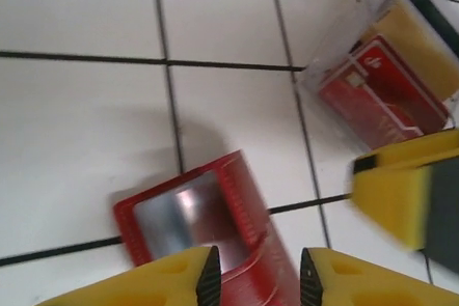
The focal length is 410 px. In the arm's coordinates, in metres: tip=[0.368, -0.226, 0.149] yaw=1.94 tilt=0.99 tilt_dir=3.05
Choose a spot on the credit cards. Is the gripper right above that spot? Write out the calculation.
Credit cards: at (392, 78)
Where the gripper would land: (100, 272)
Gap right in the picture ≈ 0.171 m
Gap up in the picture ≈ 0.132 m
Picture right, in the arm's axes = (cos(yaw), sin(yaw)) = (cos(1.94), sin(1.94)) = (-0.361, 0.933)
Picture up, in the arm's axes = (-sin(yaw), cos(yaw)) = (-0.933, -0.361)
Move = gap right × picture right + gap up × picture up = 0.171 × (-0.361, 0.933) + 0.132 × (-0.933, -0.361) = (-0.185, 0.112) m
Target = tip + move = (0.368, -0.226) + (-0.185, 0.112) = (0.183, -0.114) m
Distance to move = √((-0.185)² + 0.112²) = 0.216 m
Lined up (within 0.02 m)? 0.216 ≥ 0.02, so no
